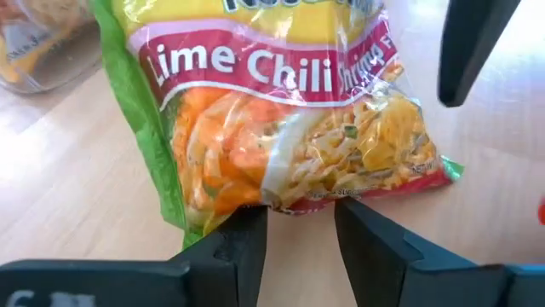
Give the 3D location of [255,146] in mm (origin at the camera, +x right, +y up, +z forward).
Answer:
(-6, 3, 81)

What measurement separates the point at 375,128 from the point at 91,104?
180 millimetres

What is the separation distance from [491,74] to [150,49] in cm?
20.3

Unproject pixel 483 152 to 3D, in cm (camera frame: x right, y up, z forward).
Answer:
(11.1, 0.2, 14.6)

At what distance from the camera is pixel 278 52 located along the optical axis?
0.088 meters

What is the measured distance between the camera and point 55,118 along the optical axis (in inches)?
6.90

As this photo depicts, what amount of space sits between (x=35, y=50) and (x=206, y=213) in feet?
0.625

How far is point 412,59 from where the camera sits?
7.44 inches

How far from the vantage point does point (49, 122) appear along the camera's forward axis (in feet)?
0.570

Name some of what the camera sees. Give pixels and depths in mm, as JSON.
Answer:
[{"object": "lime chili packet", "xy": [281, 111], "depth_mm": 85}]

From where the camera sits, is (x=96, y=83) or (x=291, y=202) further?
(x=96, y=83)

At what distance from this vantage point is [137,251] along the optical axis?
0.414 feet

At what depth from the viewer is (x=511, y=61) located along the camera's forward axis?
0.600 feet

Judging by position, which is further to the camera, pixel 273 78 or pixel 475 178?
pixel 475 178

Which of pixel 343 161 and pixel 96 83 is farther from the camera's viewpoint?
pixel 96 83

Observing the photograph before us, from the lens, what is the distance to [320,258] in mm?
121

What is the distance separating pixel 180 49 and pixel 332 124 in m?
0.054

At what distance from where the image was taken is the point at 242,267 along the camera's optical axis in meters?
0.062
